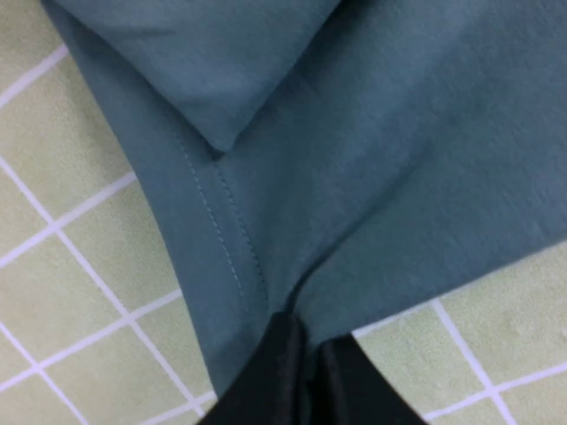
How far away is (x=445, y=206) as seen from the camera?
13.2cm

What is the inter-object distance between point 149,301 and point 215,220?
4.5cm

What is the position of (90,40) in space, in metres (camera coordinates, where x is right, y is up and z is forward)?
(-0.052, 0.047, 0.147)

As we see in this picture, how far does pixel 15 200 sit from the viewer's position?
17.4 cm

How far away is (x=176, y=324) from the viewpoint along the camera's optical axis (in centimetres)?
18.0

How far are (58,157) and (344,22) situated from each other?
95mm

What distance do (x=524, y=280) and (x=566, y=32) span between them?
0.070m

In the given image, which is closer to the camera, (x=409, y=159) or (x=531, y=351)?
(x=409, y=159)

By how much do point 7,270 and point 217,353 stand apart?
0.082 meters

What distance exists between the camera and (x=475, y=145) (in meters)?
0.132

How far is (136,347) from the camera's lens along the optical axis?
18.7 centimetres

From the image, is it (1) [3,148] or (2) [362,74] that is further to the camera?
(1) [3,148]

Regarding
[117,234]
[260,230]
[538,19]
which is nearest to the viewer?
[538,19]

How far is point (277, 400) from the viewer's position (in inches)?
3.13

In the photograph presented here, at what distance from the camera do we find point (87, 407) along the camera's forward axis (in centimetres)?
20.3

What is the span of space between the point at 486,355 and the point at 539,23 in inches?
3.94

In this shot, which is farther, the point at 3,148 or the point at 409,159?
the point at 3,148

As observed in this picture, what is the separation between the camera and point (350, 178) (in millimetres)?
136

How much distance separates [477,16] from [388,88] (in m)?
0.026

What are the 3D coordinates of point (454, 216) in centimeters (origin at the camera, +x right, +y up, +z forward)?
(4.3, -0.1, 13.2)

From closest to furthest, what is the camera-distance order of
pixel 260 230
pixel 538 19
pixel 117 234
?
pixel 538 19
pixel 260 230
pixel 117 234

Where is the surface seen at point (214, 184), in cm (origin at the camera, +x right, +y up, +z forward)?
(-2.0, 0.8, 15.3)

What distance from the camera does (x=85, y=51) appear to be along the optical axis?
14.8 cm
